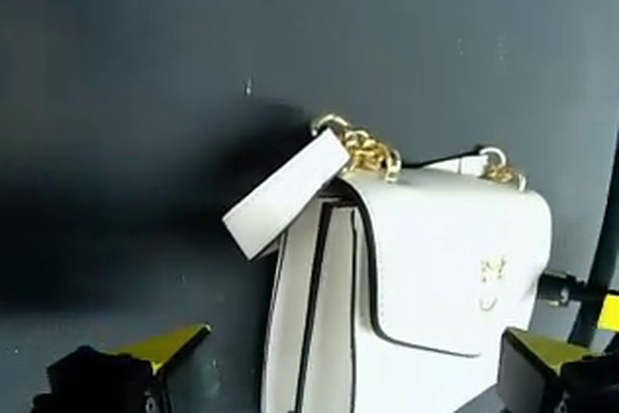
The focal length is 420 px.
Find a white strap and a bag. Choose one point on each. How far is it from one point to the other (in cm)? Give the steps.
White strap: pixel (271, 206), depth ≈ 14.6 cm
Bag: pixel (410, 265), depth ≈ 16.2 cm
Difference across the image ≈ 5.7 cm
Depth difference = 16.2 - 14.6 = 1.6 cm
Distance = √(difference across the image² + depth difference²) = √(5.7² + 1.6²) = 5.9 cm
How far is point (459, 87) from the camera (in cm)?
26.5
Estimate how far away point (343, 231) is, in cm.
16.4
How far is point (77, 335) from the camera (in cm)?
12.8
